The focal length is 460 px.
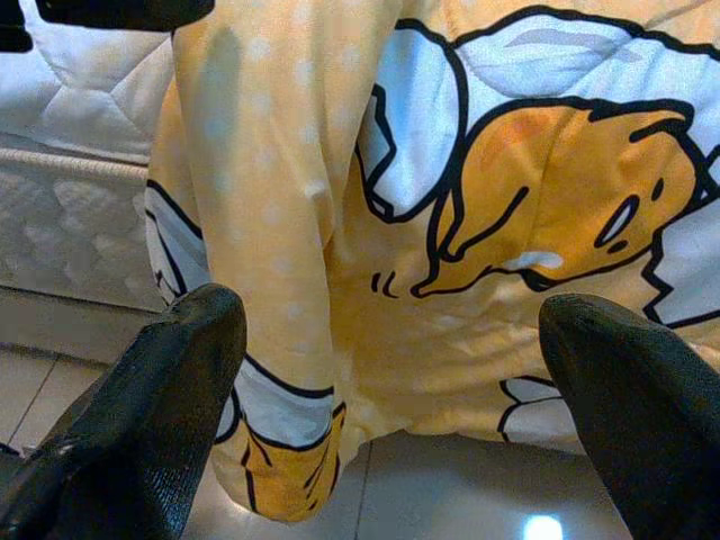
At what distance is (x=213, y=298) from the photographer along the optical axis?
93 mm

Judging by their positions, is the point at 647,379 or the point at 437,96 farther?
the point at 437,96

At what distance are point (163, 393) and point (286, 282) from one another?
7.50 inches

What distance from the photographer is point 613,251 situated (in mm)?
270

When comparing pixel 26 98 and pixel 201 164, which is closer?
pixel 201 164

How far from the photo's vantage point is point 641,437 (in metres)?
0.071

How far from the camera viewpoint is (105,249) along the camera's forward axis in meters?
0.404

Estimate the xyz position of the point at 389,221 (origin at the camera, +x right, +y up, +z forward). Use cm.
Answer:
(1.8, 2.8, 26.5)

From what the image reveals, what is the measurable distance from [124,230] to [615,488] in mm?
388

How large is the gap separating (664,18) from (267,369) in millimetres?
294

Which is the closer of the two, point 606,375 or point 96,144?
point 606,375

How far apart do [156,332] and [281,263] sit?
0.580 ft

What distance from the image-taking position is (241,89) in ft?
0.717

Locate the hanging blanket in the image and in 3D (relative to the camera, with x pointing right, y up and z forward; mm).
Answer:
[450, 246], at (55, 13, 270)

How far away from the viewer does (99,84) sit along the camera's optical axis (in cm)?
28.8

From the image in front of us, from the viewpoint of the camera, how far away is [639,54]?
232mm

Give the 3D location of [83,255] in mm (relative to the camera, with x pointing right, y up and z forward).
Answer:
(-258, 12, 421)

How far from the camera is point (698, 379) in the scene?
0.210ft
